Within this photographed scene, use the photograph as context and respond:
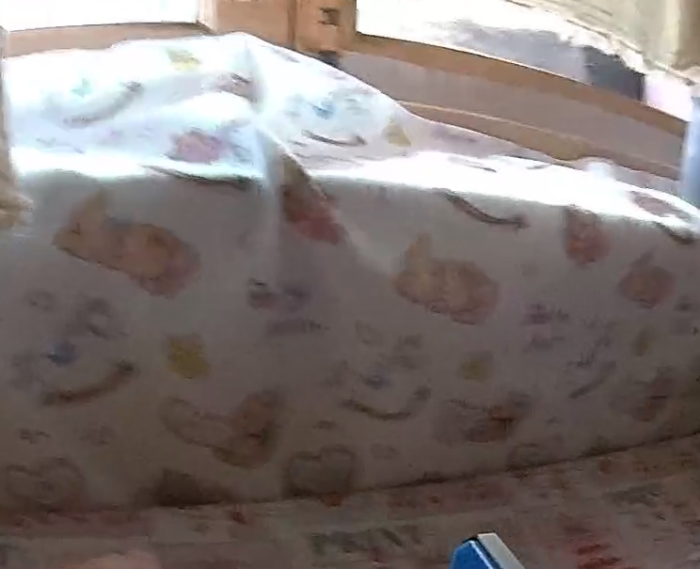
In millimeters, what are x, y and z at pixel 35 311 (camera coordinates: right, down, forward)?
(-110, 8, 182)

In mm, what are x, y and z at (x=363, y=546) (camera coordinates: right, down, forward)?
(10, 109, 228)

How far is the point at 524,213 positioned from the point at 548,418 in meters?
0.115

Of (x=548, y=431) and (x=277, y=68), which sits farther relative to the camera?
(x=548, y=431)

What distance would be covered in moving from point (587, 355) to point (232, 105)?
20.6cm

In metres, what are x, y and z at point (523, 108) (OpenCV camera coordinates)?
(0.130, -0.128, 0.396)

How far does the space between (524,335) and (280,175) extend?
129 millimetres

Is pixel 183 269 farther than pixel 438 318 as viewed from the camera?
No

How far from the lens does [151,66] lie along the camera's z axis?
236 mm

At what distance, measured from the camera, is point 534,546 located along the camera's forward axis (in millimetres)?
243

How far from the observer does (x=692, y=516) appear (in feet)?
0.921

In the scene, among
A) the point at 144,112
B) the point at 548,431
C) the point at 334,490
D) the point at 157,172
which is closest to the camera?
the point at 157,172

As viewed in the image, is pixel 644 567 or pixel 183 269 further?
pixel 644 567

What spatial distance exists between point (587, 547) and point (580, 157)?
9.78 inches

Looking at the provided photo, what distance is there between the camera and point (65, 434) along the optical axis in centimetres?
20.1

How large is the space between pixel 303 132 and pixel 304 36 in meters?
0.111

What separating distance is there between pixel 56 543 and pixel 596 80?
2.124 feet

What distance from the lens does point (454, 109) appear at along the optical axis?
1.232 ft

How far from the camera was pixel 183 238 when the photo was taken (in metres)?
0.191

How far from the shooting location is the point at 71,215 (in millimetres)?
176

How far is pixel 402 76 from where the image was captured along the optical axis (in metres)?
0.364

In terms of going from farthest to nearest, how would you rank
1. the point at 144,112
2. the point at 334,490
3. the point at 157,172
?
the point at 334,490 → the point at 144,112 → the point at 157,172

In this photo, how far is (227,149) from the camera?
203mm
